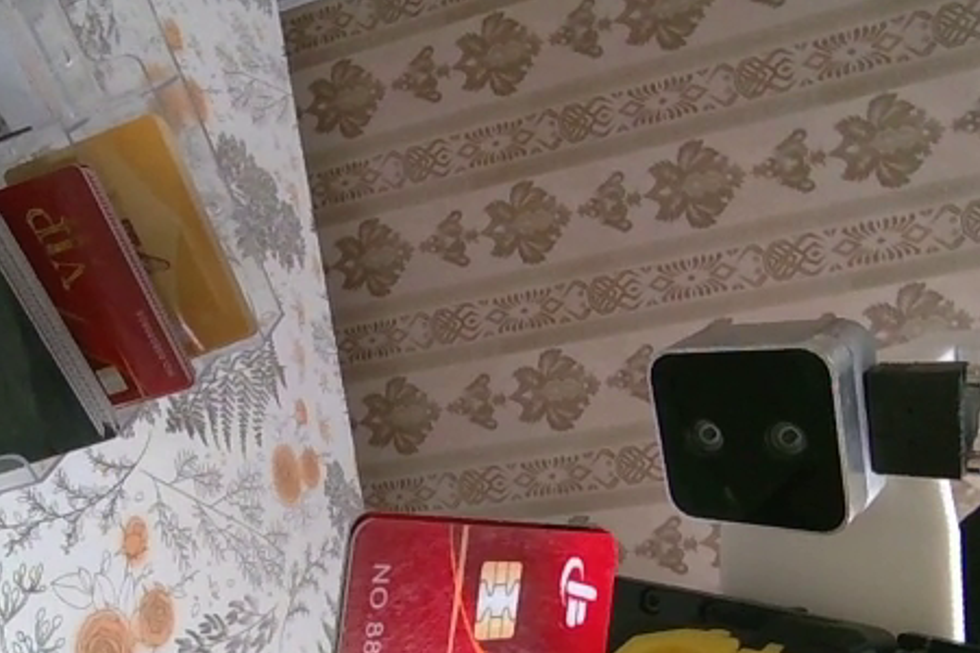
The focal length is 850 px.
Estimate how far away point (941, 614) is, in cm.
17.7
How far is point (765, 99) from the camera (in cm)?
64.0
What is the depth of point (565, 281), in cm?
69.5
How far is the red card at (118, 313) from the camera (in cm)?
28.4
